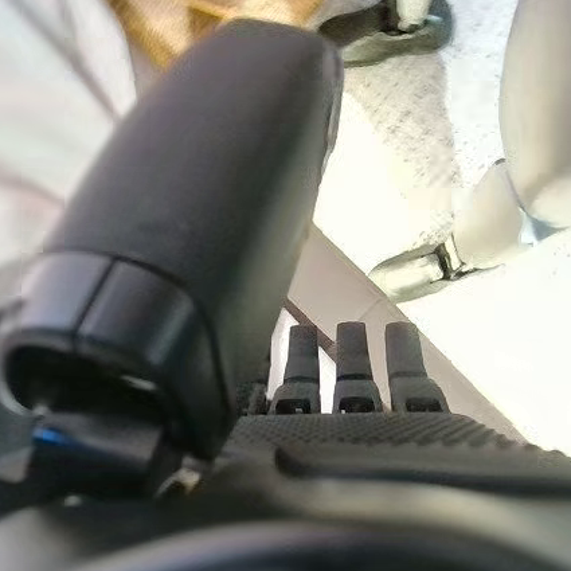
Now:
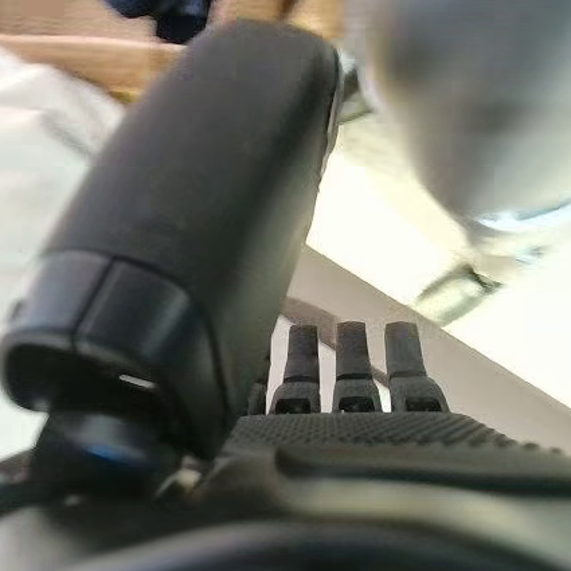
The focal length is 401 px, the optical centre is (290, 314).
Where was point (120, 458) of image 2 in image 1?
on the gripper
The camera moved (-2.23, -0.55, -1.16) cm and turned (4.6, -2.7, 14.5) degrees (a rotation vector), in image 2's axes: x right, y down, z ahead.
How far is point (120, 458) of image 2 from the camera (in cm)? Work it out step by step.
Match in image 1: it moves with the camera, so can't triangulate
Depth ≈ 5.1 cm
